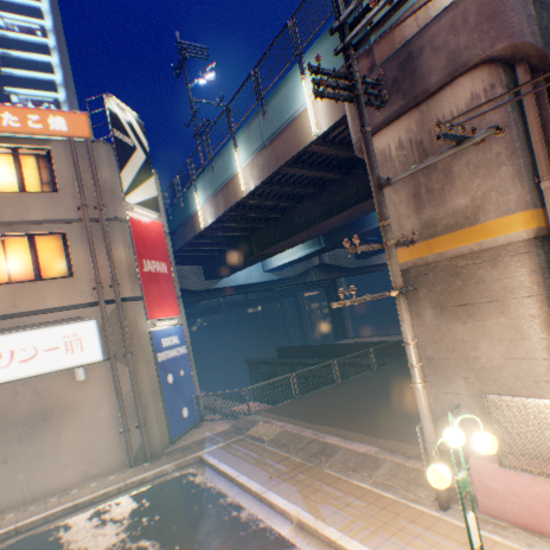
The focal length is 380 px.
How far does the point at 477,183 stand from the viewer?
7.30 m

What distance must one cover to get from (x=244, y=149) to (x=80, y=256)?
7.58 m

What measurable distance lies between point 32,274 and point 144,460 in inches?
295

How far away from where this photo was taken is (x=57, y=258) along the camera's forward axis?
44.9ft

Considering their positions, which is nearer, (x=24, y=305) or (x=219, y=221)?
(x=24, y=305)

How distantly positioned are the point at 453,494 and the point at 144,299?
11.9m

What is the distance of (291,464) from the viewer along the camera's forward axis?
10.2 m

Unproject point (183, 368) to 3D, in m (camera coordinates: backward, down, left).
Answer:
(-16.24, 4.04, 3.92)

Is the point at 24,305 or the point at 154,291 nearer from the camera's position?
the point at 24,305

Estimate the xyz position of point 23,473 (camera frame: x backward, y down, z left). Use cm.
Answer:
(-1151, 611, 770)

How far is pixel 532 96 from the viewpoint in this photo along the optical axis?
6.88 meters

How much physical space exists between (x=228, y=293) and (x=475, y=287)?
26.7 metres

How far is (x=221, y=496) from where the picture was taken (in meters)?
9.61

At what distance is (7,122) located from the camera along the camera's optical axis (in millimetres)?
13117

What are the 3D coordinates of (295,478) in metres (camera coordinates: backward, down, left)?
(-9.26, 5.14, -0.54)

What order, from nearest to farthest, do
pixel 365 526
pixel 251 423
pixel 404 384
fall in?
1. pixel 365 526
2. pixel 251 423
3. pixel 404 384

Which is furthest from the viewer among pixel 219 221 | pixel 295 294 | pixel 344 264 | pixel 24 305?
pixel 295 294

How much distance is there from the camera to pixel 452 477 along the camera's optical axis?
7.32 m

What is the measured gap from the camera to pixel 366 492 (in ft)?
25.8

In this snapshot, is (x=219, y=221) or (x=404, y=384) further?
(x=219, y=221)

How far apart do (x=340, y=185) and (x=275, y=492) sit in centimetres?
1216

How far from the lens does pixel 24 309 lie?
1239 cm

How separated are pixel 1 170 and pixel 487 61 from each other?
14.6m
